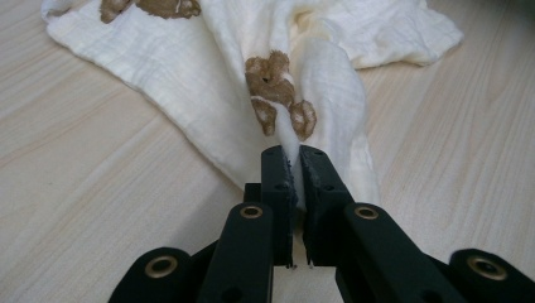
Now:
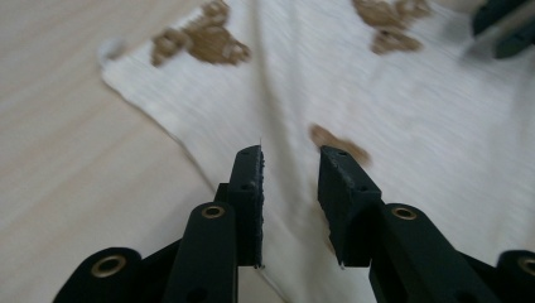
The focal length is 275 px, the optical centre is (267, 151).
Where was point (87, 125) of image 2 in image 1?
[36, 79]
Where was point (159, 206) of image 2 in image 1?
[118, 145]
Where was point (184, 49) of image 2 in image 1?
[134, 4]
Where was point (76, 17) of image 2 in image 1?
out of view
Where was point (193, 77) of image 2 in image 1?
[145, 29]
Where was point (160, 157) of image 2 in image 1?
[116, 101]
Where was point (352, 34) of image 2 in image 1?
out of view
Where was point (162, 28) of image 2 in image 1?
out of view
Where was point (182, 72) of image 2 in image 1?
[133, 25]
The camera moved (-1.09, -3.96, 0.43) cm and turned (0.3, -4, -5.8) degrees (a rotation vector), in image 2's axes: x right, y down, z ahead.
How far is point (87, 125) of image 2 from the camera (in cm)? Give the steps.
In image 1: (36, 79)
Lens distortion: small
With the camera's turn undone = (36, 79) rotated by (-0.3, 4, 5.8) degrees = (75, 63)
Disparity in y = 63 - 125 = -62 px
Pixels from centre = 63 - 151 = -88 px
Depth = (focal length · move down - pixels from centre · move ahead) / disparity = (275 · (-3.96) - (-88) · 0.43) / (-62) = (-1089 - (-37.84)) / (-62) = -1051.16 / (-62) = 17.0 cm
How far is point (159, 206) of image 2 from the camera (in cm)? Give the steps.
In image 1: (118, 145)
Lens distortion: small
With the camera's turn undone = (118, 145) rotated by (-0.3, 4, 5.8) degrees = (143, 133)
Disparity in y = 133 - 206 = -73 px
Pixels from centre = 133 - 151 = -18 px
Depth = (focal length · move down - pixels from centre · move ahead) / disparity = (275 · (-3.96) - (-18) · 0.43) / (-73) = (-1089 - (-7.74)) / (-73) = -1081.26 / (-73) = 14.8 cm
